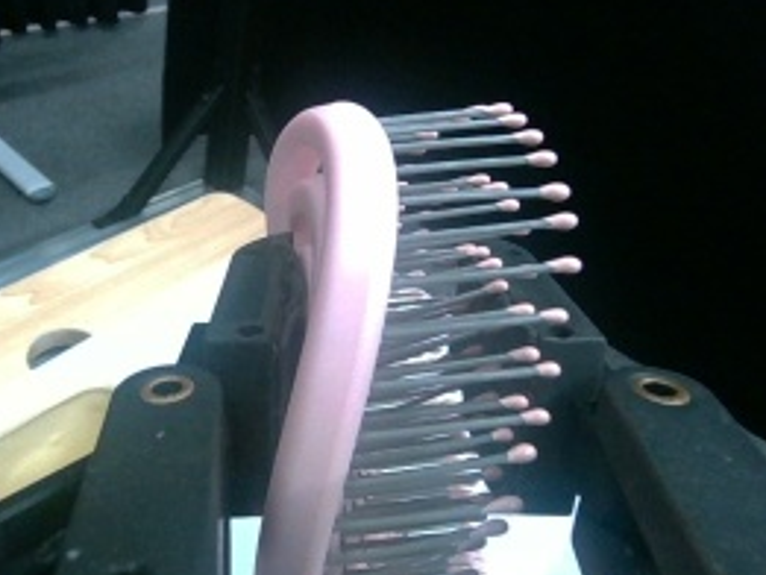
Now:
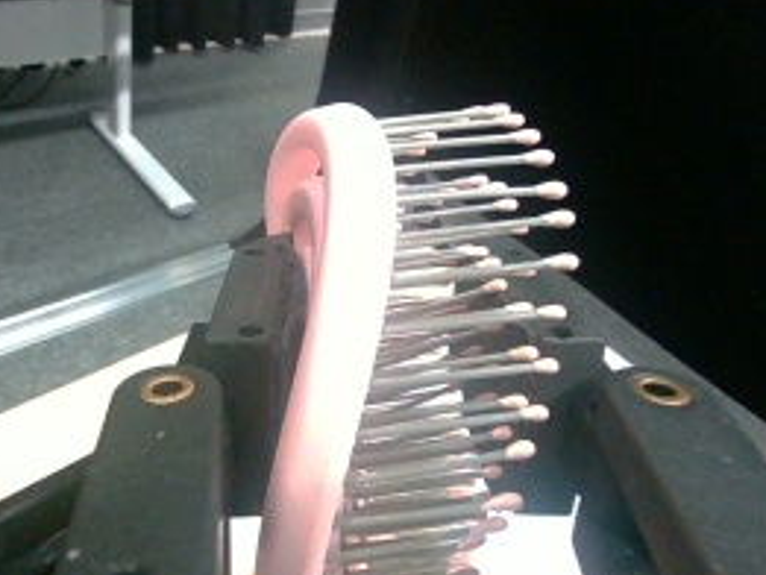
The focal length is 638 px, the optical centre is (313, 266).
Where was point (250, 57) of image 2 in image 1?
[106, 35]
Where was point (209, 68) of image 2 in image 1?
[62, 49]
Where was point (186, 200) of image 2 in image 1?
[44, 185]
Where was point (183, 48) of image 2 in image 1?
[32, 29]
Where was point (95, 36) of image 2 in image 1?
out of view
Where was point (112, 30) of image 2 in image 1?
out of view
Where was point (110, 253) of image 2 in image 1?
out of view
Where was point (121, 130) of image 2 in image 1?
out of view
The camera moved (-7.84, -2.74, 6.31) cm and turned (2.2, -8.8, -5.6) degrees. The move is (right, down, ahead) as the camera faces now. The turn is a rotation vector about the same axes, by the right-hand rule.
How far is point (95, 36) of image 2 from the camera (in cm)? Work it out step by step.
Match in image 1: out of view, so can't triangulate
Depth by eye ~ 156.3 cm
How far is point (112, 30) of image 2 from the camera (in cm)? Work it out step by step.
Match in image 1: out of view, so can't triangulate
Depth by eye ~ 151.7 cm
